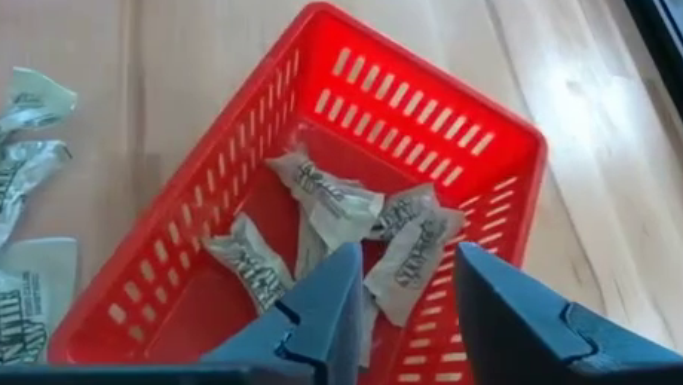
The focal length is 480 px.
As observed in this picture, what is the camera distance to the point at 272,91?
0.182m

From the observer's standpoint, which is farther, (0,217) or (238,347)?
(0,217)

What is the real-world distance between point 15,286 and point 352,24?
0.150 meters

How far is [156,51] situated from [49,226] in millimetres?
91

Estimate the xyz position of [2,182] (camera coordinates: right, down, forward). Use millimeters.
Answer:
(-117, -4, 175)

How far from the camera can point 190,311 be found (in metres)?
0.181

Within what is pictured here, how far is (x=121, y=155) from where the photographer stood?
0.660 feet

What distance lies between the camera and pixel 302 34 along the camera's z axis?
18.4 cm

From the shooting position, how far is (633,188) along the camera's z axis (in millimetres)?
279

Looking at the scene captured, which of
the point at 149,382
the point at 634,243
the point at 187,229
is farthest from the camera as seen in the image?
the point at 634,243

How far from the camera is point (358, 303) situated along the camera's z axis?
0.095m

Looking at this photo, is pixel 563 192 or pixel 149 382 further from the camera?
pixel 563 192

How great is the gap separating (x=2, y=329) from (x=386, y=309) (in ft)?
0.427

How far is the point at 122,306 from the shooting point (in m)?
0.140

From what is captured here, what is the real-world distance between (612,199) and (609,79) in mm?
98

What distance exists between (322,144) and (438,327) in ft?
0.319

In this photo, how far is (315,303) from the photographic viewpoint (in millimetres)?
76

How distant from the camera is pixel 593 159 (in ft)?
0.916

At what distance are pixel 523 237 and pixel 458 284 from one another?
8.2 centimetres

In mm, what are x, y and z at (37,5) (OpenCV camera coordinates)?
(-133, -82, 219)

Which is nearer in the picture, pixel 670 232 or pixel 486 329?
pixel 486 329

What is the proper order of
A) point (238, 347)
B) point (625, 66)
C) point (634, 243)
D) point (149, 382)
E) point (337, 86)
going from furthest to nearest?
point (625, 66) → point (634, 243) → point (337, 86) → point (238, 347) → point (149, 382)

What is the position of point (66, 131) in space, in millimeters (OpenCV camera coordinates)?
(-109, -24, 199)
